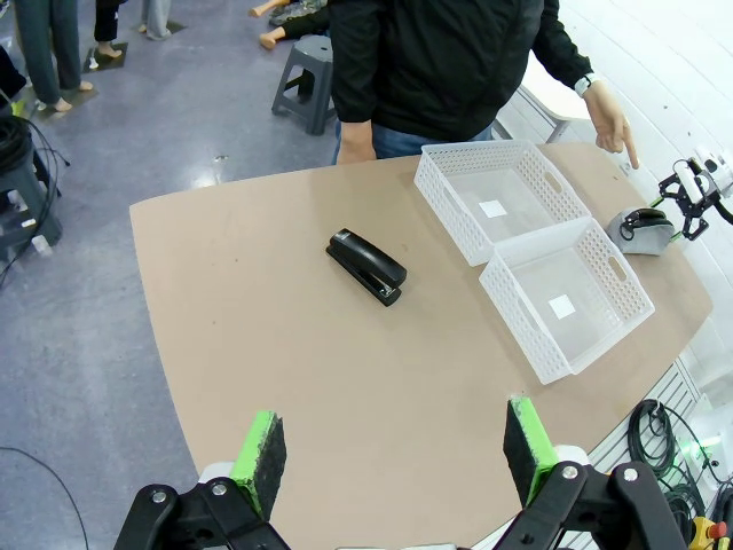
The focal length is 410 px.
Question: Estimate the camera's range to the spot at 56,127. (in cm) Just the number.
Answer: 164

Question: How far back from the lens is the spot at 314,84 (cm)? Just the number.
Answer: 176

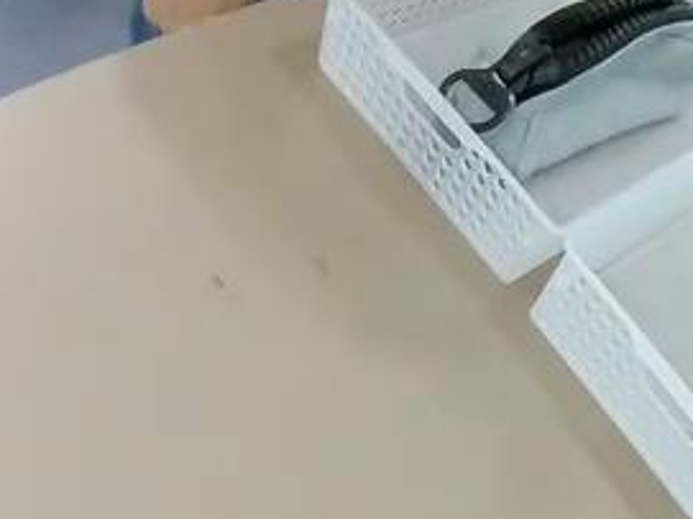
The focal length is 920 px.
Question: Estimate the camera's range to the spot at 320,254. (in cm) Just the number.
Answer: 52

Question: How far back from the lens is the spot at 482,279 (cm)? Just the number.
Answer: 54

